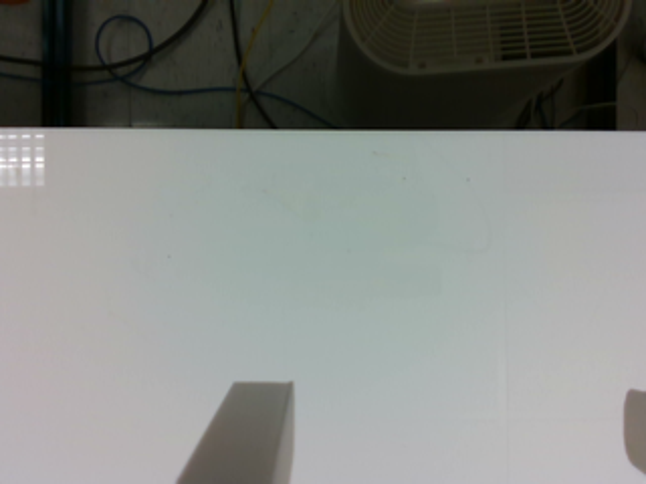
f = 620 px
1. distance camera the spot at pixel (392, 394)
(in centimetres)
Somewhere near 36.2 centimetres.
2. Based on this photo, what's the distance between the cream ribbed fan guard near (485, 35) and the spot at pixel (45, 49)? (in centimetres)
Around 89.7 centimetres, point to point.
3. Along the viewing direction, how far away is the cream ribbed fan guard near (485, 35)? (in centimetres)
About 85.9 centimetres.
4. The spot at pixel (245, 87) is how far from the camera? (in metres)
Roughly 1.300 metres from the viewpoint.
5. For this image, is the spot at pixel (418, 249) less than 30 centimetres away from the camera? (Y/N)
N.
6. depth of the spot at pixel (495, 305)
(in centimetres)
About 36.2 centimetres from the camera.
